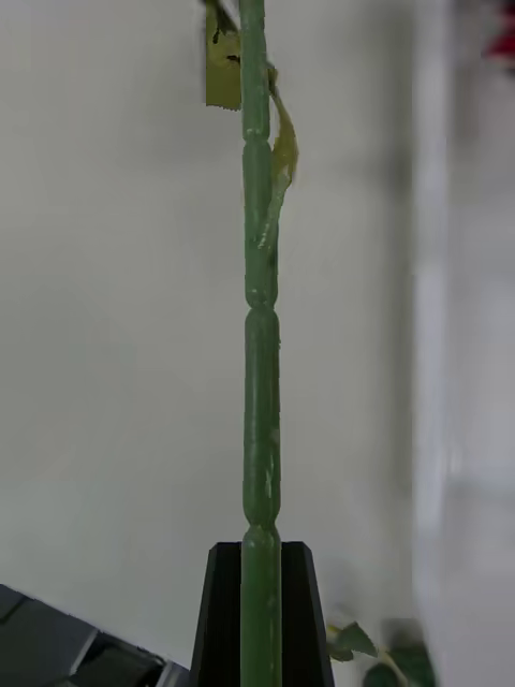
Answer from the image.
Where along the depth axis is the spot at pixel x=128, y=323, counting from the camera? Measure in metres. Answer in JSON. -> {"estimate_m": 0.343}
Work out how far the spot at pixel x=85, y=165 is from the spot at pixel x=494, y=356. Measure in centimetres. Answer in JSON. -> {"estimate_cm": 31.6}
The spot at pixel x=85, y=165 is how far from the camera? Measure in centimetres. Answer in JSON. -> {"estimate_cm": 32.8}
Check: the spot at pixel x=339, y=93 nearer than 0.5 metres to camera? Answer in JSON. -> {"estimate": true}
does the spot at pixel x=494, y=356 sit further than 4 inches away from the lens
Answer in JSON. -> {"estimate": true}
